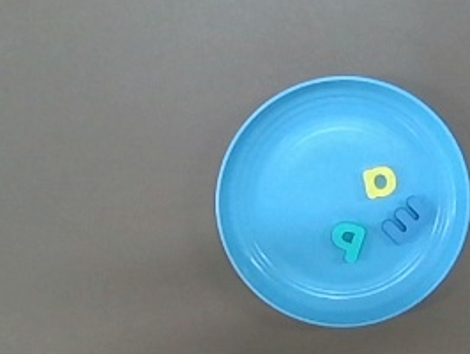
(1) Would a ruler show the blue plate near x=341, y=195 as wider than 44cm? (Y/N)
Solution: N
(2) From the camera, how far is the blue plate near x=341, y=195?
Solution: 545mm.
